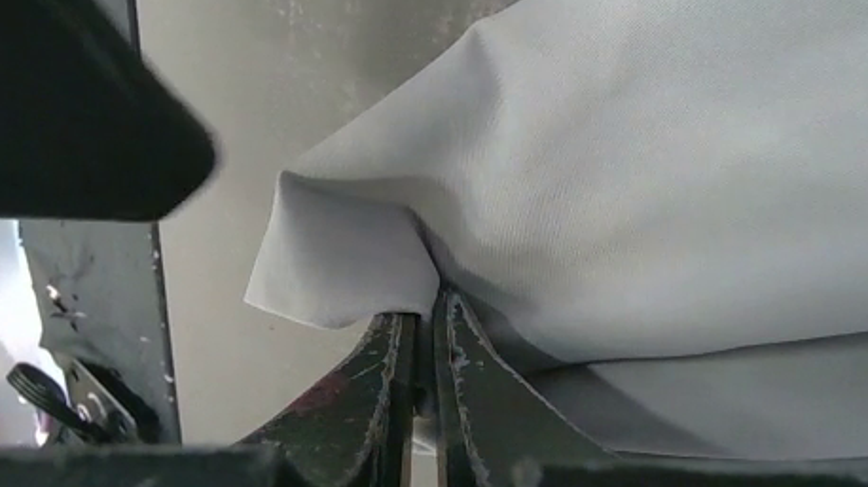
[request] Is the light grey underwear seen at (751, 126) left or right of the gripper, and by how much in millimetres? A rough figure will do.
[reply] right: 44 mm
